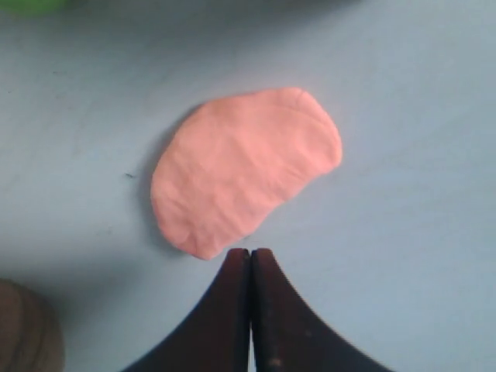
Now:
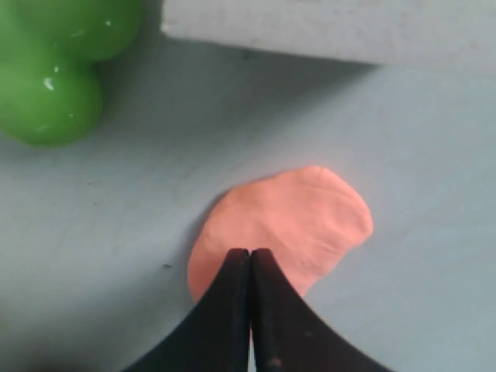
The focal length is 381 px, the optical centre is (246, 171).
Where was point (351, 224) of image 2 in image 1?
[321, 151]
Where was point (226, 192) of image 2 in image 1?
[201, 104]
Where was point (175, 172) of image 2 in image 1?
[150, 75]
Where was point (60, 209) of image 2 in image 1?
[20, 98]
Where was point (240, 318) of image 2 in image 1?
on the gripper
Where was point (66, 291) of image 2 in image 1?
[18, 189]
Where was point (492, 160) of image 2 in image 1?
[462, 109]
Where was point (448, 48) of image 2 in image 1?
out of view
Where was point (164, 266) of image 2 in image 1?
[126, 176]
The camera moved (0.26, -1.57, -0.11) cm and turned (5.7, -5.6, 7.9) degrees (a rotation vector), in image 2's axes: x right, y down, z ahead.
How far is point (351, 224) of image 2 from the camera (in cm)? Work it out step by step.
Same point in image 1: (321, 151)
Lens distortion: small
Without the rotation = (321, 151) rotated by (-5.7, 5.6, -7.9) degrees = (359, 176)
Disparity in y = 176 - 224 = -48 px
Pixels from centre = 176 - 171 = 5 px
Depth = (focal length × move down - pixels from centre × move ahead) / disparity = (381 × (-1.57) - 5 × (-0.11)) / (-48) = (-598.17 - (-0.55)) / (-48) = -597.62 / (-48) = 12.5 cm
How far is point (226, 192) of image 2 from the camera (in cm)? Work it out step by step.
Same point in image 1: (201, 104)
Lens distortion: small
Without the rotation = (201, 104) rotated by (-5.7, 5.6, -7.9) degrees = (233, 147)
Disparity in y = 147 - 192 = -45 px
Pixels from centre = 147 - 171 = -24 px
Depth = (focal length × move down - pixels from centre × move ahead) / disparity = (381 × (-1.57) - (-24) × (-0.11)) / (-45) = (-598.17 - 2.64) / (-45) = -600.81 / (-45) = 13.4 cm
